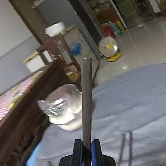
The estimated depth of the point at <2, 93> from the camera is 4.4 feet.
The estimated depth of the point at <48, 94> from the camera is 2.9 feet.
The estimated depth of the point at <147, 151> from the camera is 1.2 feet.
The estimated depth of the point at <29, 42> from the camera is 7.8 feet.
